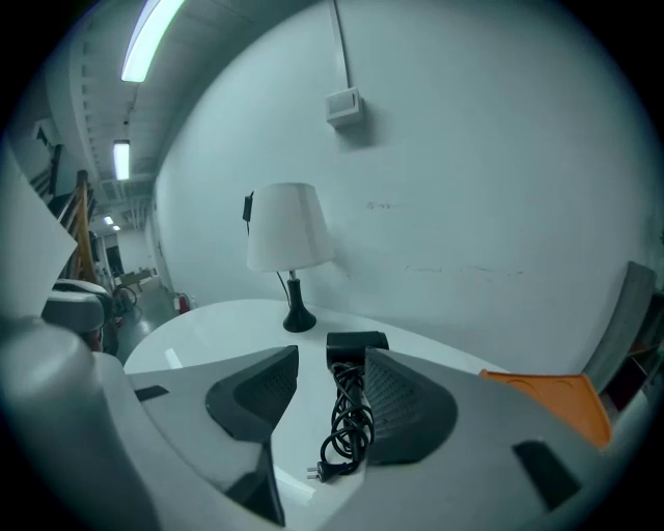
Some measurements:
How far away does point x=442, y=328 sit from the point where this was shot (millimeters)?
=> 361 mm
Can you tell how far point x=359, y=144 is from the camera (millimeters)?
=> 335 mm
Which object, point x=381, y=199 or point x=287, y=258, has more distance to the camera?
=> point x=381, y=199
